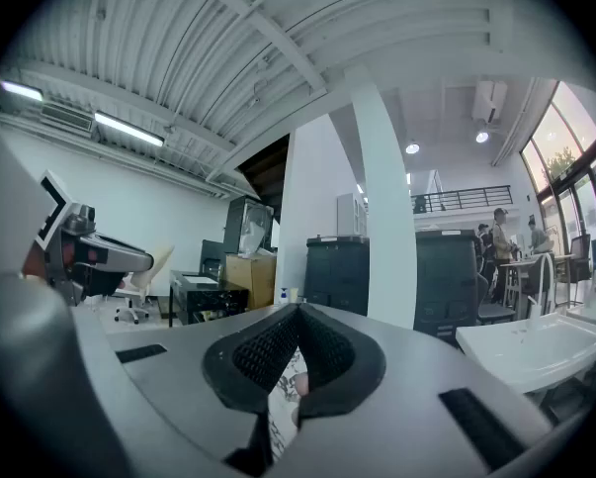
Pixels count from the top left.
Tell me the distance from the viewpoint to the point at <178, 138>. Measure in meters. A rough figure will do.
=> Around 1.9 metres.
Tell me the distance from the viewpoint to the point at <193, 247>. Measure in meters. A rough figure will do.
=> Around 3.3 metres.
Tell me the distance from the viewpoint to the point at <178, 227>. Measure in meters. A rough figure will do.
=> Around 3.0 metres.
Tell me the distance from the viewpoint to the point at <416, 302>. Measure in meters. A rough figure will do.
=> Around 0.7 metres.
